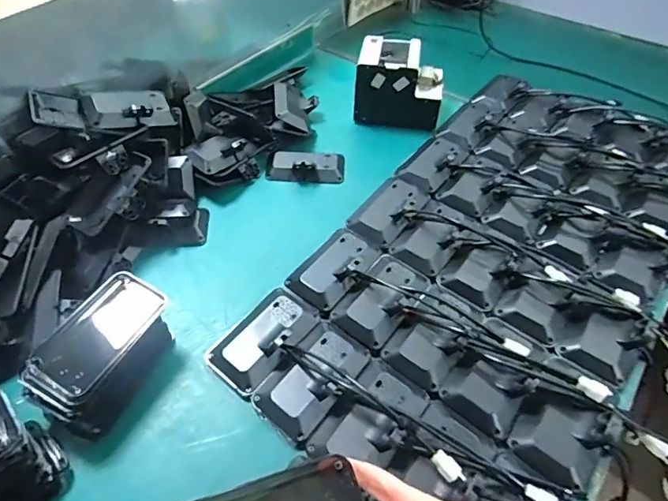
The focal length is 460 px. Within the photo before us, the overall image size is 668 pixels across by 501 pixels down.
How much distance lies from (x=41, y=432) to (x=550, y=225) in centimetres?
82.0

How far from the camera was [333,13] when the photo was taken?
50.18 inches

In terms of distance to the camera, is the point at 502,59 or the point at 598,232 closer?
the point at 598,232

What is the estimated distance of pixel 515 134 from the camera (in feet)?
3.153

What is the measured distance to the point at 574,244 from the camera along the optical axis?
0.790 metres

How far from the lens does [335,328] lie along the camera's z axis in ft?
2.314

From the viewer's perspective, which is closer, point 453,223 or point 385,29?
point 453,223

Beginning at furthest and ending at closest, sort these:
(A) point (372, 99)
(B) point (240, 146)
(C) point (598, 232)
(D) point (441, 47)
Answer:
(D) point (441, 47) > (A) point (372, 99) > (B) point (240, 146) > (C) point (598, 232)

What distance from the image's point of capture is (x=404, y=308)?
0.691 metres

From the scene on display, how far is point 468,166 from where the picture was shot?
0.912 metres

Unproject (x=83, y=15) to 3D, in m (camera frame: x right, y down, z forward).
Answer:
(-0.632, -0.591, 1.086)

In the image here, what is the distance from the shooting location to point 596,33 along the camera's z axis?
4.288ft

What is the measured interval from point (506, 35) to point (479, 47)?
217mm

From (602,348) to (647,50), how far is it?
0.938 meters

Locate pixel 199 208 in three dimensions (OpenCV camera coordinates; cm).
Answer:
(-25.3, -7.8, 84.8)

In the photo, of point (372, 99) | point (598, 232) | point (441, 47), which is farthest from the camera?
point (441, 47)

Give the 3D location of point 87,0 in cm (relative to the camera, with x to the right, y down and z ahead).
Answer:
(-61.9, -62.5, 107.8)

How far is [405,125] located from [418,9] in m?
0.629

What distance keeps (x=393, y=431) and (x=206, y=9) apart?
1148mm

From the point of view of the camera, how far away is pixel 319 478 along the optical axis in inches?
14.93

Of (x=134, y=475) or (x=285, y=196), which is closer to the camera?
(x=134, y=475)

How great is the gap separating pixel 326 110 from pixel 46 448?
2.682 feet

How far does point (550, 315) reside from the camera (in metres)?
0.701
